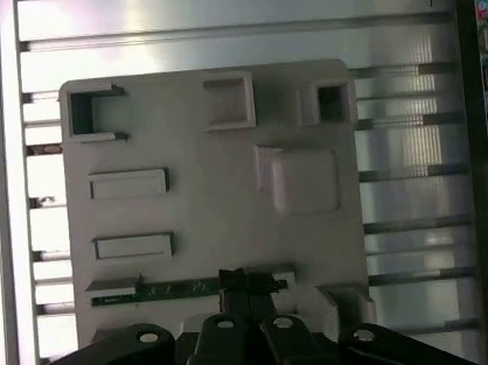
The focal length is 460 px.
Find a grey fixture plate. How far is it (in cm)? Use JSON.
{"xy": [195, 213], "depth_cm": 34.1}
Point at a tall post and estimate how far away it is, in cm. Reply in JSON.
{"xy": [300, 177], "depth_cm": 20.6}
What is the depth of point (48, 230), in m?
0.35
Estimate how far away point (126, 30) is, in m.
0.35
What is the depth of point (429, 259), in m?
0.35
